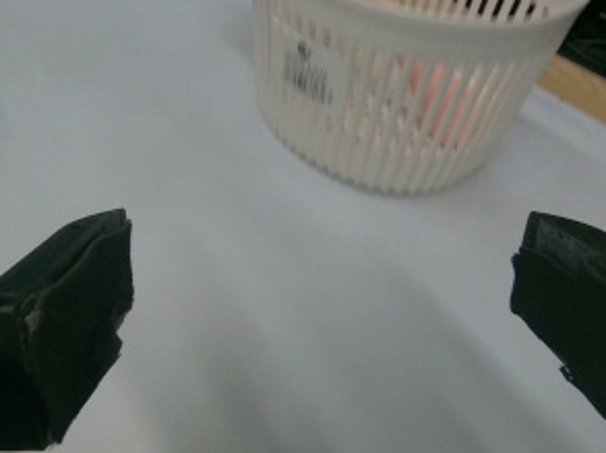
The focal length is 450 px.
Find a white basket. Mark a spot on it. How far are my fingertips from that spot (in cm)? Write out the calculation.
Where the fingertips would meet: at (311, 234), depth: about 11.2 cm
White basket: at (398, 79), depth: about 18.5 cm
Ahead = object depth - fingertip depth = 18.5 - 11.2 = 7.3 cm
Right of the fingertips: about 4.1 cm
Down from the fingertips: about -5.9 cm
Distance = sqrt(ahead^2 + right^2 + down^2) = sqrt(7.3^2 + 4.1^2 + (-5.9)^2) = 10.2 cm
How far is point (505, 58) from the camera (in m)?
0.175
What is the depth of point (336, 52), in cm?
18.9
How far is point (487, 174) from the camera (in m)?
0.258
